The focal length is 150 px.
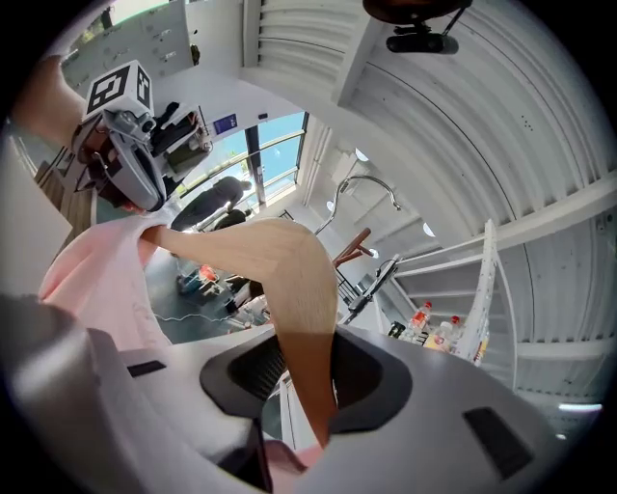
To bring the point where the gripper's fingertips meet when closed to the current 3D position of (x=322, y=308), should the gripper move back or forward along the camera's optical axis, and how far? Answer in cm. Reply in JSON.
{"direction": "back", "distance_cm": 2.5}

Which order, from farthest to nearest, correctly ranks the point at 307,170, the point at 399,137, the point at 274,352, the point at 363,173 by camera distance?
the point at 307,170 → the point at 363,173 → the point at 399,137 → the point at 274,352

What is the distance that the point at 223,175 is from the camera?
3.296 meters

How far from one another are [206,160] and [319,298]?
4.069m

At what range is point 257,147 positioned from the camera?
3.188m

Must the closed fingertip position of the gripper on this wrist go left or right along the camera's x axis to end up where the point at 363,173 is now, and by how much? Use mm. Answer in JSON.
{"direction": "right", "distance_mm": 1584}

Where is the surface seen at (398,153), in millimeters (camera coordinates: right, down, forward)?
(783, -834, 1019)

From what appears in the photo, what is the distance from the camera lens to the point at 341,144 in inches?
138.49

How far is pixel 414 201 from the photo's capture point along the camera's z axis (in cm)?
115.2

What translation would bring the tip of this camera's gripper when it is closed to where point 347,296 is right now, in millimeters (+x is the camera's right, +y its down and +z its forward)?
(1645, 1957, 5802)

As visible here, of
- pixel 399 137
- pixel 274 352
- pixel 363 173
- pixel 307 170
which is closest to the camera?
pixel 274 352

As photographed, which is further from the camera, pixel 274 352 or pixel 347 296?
pixel 347 296

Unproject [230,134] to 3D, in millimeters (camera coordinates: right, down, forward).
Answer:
(-1523, -2242, 2206)

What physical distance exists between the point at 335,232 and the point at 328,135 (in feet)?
12.372

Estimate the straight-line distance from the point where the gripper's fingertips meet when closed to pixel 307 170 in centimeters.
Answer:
568.8

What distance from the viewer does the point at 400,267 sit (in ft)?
2.649

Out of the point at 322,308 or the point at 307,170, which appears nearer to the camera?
the point at 322,308

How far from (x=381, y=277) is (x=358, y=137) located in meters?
1.305

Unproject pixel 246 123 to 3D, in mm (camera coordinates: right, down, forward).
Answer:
(-1231, -2469, 2211)

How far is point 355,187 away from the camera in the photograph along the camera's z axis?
437.4 cm

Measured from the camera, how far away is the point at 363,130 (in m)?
1.085

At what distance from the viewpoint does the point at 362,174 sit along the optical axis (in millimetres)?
3806

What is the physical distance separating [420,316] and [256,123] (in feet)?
12.184

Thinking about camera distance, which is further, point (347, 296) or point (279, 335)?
point (347, 296)

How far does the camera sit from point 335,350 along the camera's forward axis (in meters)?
0.082

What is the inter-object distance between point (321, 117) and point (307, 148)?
136.28 inches
